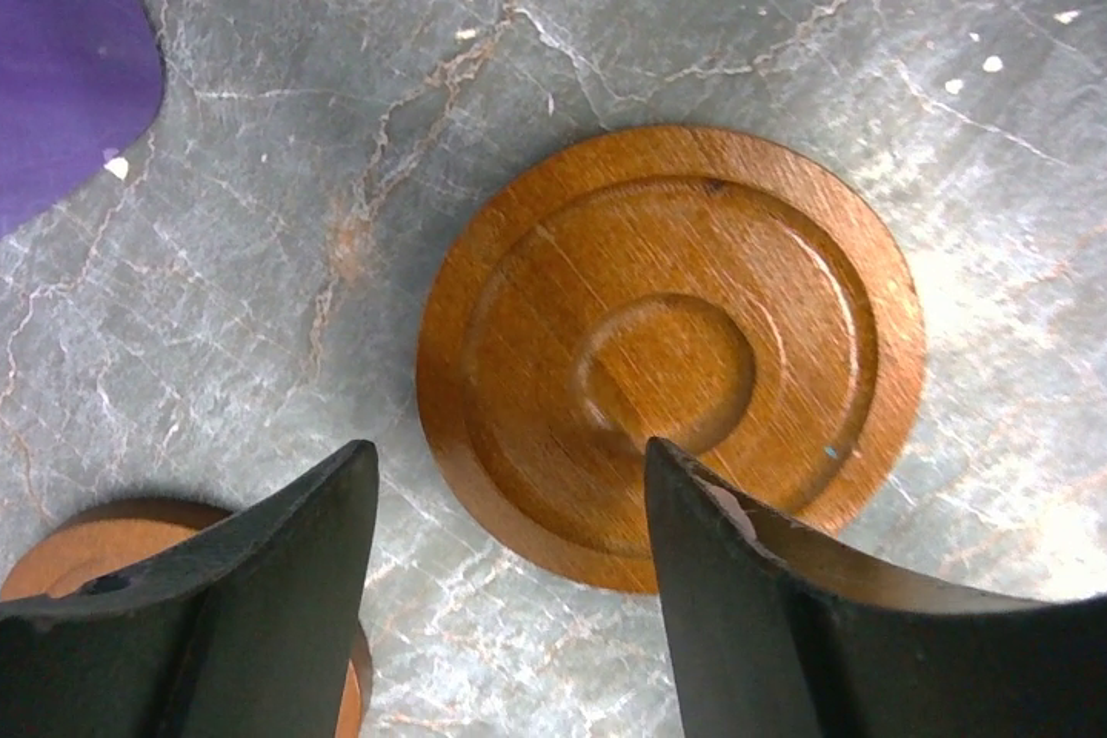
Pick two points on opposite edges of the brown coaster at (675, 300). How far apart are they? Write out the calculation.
Real size ≈ 10.7 cm
Edges: (427, 431), (908, 270)
Apparent size = √((908 − 427)² + (431 − 270)²) = 507 px
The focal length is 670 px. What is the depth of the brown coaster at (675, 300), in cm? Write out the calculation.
Distance = focal length × real size ÷ apparent size = 670 × 10.7 ÷ 507 = 14.1 cm
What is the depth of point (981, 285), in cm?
14.1
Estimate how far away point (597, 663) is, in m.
0.188
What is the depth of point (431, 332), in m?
0.146
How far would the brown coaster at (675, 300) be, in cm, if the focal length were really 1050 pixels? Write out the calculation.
Distance = focal length × real size ÷ apparent size = 1050 × 10.7 ÷ 507 = 22.2 cm
